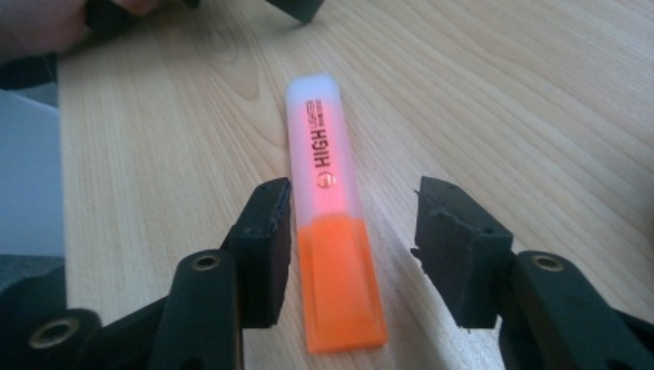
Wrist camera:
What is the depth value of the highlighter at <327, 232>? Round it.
Looks like 11 cm.
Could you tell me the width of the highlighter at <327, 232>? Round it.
Approximately 2 cm.
